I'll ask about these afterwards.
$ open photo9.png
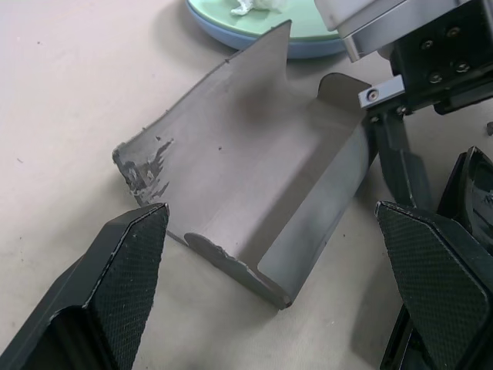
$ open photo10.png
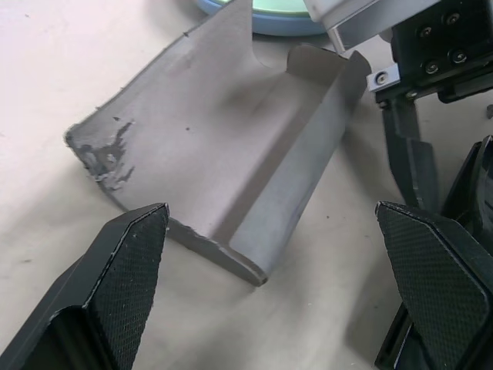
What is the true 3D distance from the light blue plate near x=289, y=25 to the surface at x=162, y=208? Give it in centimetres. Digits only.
18.2
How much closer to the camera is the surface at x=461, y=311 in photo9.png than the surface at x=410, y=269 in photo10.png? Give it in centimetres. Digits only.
2.0
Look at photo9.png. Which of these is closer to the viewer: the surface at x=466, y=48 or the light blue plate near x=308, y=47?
surface at x=466, y=48
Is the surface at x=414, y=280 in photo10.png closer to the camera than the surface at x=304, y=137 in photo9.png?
yep
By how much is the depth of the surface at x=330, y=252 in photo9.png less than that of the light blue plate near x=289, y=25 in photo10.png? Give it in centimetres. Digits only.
5.6
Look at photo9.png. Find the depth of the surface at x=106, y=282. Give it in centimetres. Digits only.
6.2
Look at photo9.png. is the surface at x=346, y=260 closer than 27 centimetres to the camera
yep
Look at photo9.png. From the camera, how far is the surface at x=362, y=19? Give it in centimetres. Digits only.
12.3
